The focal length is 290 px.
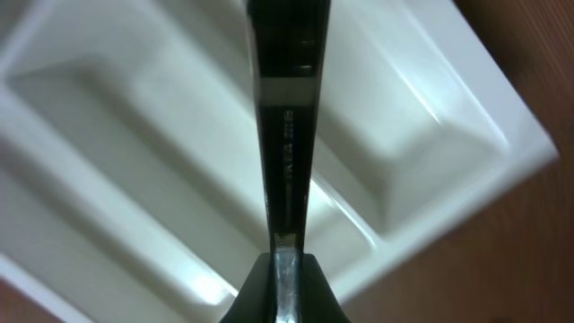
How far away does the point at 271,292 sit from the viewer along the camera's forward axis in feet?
0.249

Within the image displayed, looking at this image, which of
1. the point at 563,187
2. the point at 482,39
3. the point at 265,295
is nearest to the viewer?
the point at 265,295

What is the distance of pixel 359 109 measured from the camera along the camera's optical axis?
0.712 feet

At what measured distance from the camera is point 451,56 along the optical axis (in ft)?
0.539

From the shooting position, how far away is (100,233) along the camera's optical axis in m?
0.249

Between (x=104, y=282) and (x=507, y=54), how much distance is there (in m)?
0.369

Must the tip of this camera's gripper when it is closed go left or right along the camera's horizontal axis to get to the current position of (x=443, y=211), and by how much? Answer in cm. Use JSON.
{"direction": "right", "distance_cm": 10.2}

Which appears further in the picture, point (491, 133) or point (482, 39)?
point (482, 39)

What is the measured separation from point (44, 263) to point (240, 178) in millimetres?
164

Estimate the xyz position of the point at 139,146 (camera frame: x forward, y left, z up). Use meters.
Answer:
(0.225, 0.112, 0.011)

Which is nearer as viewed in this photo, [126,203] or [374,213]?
[374,213]

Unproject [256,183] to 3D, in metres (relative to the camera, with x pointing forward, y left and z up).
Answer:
(0.235, 0.022, -0.019)

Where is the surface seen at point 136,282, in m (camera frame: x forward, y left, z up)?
(0.261, 0.133, -0.110)

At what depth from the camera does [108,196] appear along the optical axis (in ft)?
0.786

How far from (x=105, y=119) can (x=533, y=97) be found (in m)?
0.324

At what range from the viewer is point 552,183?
23.4cm

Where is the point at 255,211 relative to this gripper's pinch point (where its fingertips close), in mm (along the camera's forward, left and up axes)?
(147, 24, -7)

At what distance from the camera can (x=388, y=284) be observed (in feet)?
0.855

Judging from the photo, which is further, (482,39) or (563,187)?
(563,187)

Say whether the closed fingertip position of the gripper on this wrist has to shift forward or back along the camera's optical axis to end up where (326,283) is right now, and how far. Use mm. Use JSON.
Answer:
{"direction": "back", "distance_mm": 24}

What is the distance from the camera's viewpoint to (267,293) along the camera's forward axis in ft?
0.235

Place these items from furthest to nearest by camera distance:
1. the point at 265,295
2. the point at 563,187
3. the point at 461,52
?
the point at 563,187 → the point at 461,52 → the point at 265,295

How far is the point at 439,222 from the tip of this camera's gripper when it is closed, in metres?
0.137

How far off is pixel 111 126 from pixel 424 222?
23.5cm

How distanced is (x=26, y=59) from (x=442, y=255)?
1.119ft

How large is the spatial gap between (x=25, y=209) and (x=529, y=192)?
416 mm

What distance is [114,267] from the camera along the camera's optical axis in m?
0.256
